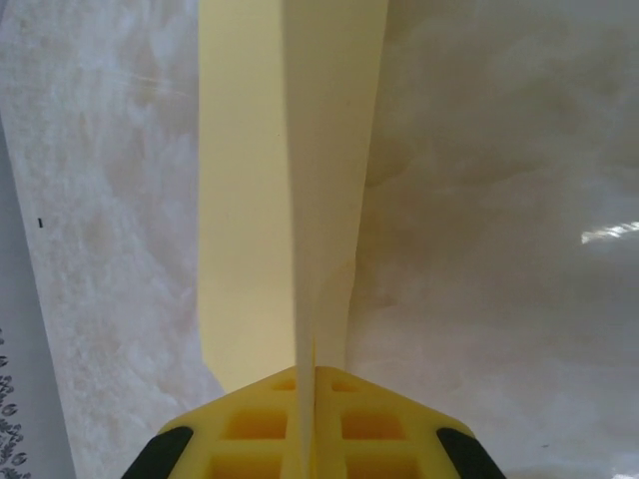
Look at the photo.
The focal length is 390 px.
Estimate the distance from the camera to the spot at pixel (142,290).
Approximately 27.2 centimetres.
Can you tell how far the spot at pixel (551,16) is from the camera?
Approximately 9.8 centimetres.
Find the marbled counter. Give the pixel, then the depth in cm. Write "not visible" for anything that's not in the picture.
(499,249), 11.4 centimetres
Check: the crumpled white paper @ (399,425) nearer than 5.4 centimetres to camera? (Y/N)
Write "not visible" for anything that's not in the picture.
not visible
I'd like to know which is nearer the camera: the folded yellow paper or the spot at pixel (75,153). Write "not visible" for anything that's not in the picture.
The folded yellow paper.
